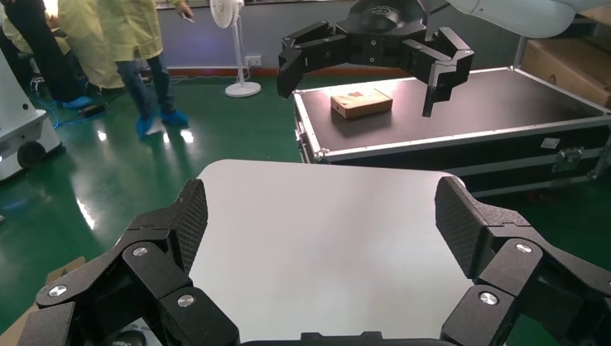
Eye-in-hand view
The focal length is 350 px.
Operator: Does the gap between the lens and the point at (329, 225) exceed 1 meter?
Robot: nope
Operator: Estimate depth: the point at (357, 211).
Robot: roughly 0.549 meters
Operator: How far off is the point at (311, 233) from whoever took this picture?
Robot: roughly 0.520 meters
Operator: how far away is the point at (272, 185) from the camera in this shot
Robot: roughly 0.594 meters
Operator: Depth reading at the point at (315, 118)?
Robot: roughly 1.786 meters
